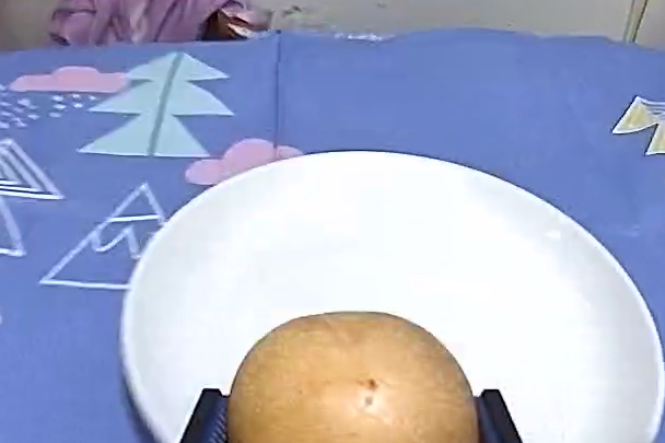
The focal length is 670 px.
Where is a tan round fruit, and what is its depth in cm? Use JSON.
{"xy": [354, 436], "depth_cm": 10.3}
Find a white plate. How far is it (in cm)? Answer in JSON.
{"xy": [535, 278], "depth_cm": 37.7}
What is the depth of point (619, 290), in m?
0.346
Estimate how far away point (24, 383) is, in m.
0.296
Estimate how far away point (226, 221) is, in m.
0.364
